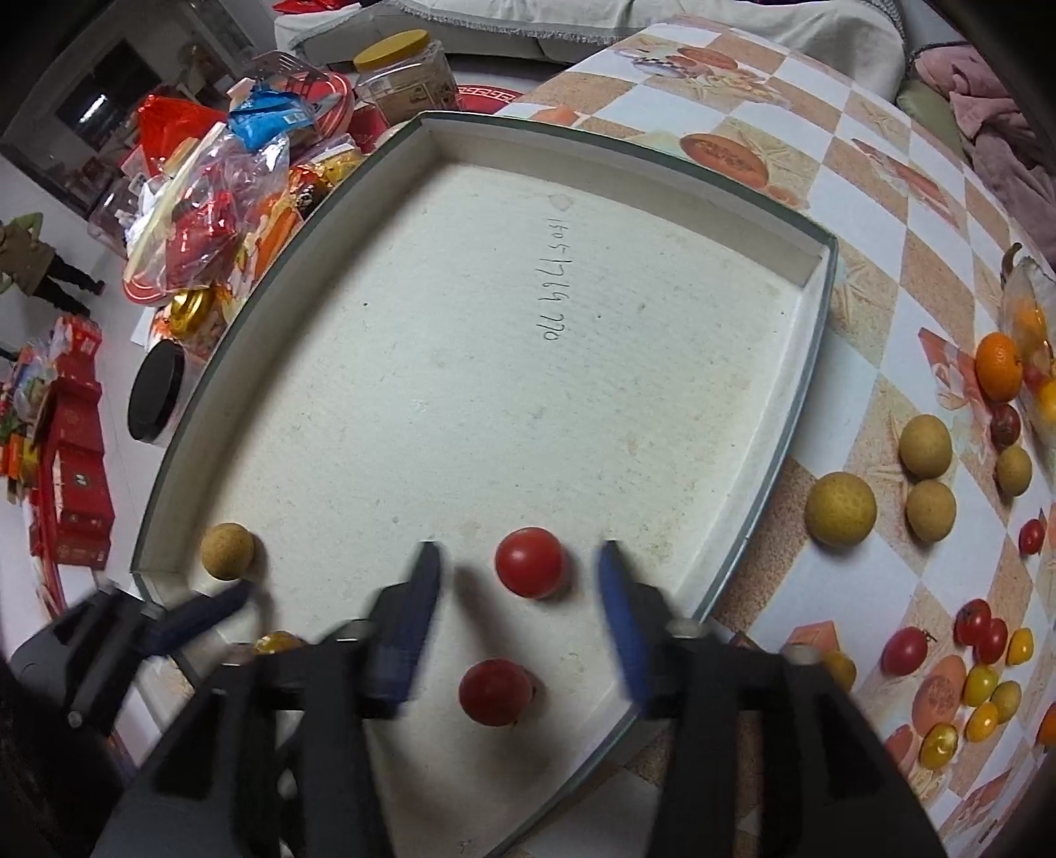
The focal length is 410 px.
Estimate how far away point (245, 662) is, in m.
0.060
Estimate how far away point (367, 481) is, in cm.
14.6
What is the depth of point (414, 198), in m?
0.179
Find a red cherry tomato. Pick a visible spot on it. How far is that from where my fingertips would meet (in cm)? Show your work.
Where the fingertips would meet: pixel (521, 562), depth ≈ 12.9 cm
Red cherry tomato: pixel (529, 558), depth ≈ 11.3 cm
Forward = object depth − fingertip depth = 11.3 − 12.9 = -1.6 cm
Right of the fingertips ≈ 0.2 cm
Down from the fingertips ≈ -0.6 cm
Distance = √(forward² + right² + down²) = √((-1.6)² + 0.2² + (-0.6)²) = 1.7 cm
